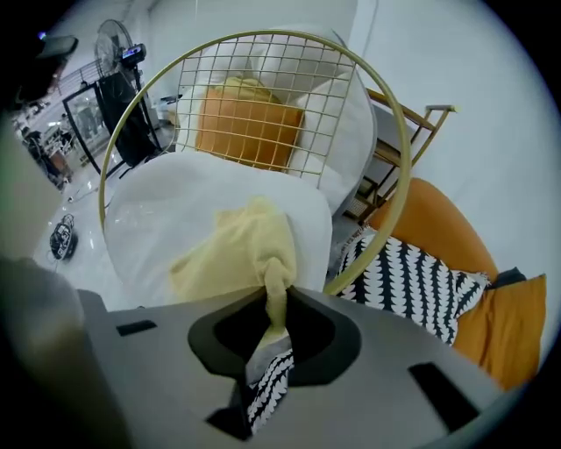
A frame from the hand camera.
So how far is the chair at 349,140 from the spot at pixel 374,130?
The chair at 349,140 and the spot at pixel 374,130 are 7.0 cm apart.
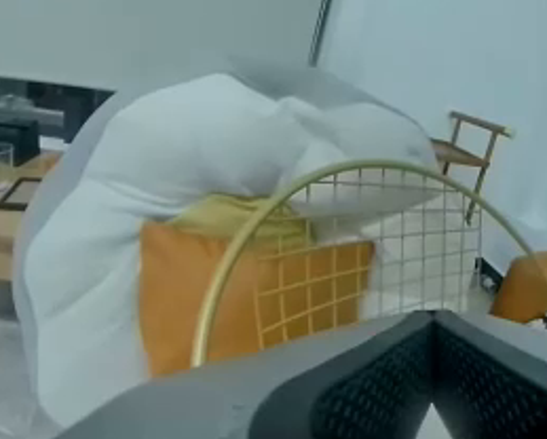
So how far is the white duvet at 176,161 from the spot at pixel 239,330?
The white duvet at 176,161 and the spot at pixel 239,330 are 26.1 cm apart.
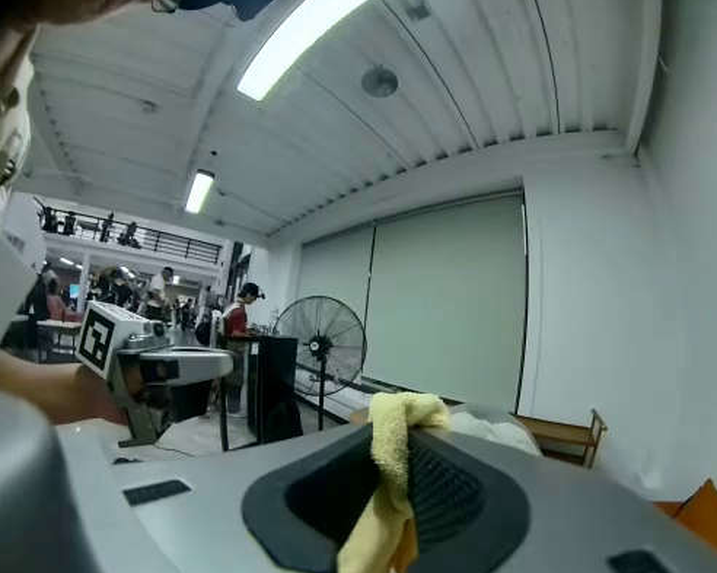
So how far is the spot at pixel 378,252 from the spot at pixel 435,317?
The spot at pixel 378,252 and the spot at pixel 435,317 are 108.7 cm apart.
